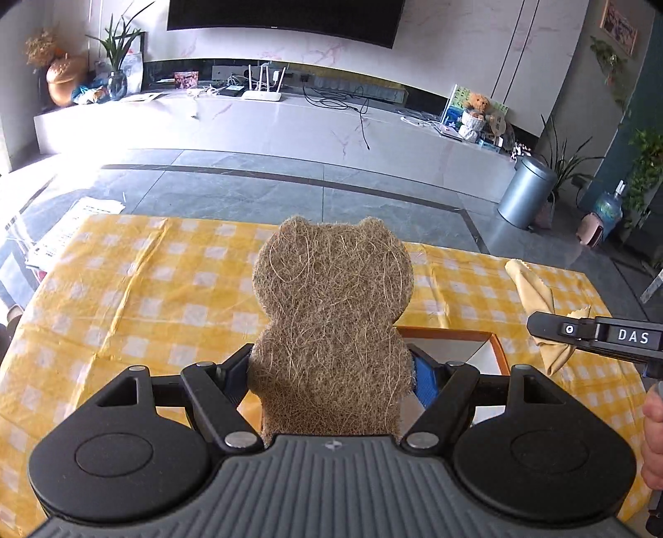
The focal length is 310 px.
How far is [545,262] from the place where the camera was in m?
1.349

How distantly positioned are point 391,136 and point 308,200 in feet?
1.862

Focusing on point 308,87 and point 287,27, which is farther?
point 308,87

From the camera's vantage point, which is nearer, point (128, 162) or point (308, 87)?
point (128, 162)

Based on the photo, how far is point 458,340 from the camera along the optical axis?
0.263m

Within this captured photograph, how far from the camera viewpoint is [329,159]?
59.40 inches

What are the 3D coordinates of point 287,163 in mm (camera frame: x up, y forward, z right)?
(564, 1458, -225)

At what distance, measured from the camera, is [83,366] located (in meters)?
0.253

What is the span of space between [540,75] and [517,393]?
82.98 inches

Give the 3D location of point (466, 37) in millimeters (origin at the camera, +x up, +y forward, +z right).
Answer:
(1290, 1175, 722)

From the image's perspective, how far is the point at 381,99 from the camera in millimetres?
1514

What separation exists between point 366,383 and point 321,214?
1.142 m

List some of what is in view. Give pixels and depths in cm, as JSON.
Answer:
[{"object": "wooden tray", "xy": [495, 345], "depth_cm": 25.4}, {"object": "bear-shaped sponge", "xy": [331, 314], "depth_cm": 12.1}]

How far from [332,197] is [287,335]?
125.0 cm

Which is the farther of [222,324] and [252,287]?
[252,287]

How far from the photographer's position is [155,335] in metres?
0.307

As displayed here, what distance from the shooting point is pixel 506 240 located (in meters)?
1.403

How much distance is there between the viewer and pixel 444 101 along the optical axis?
1508 millimetres
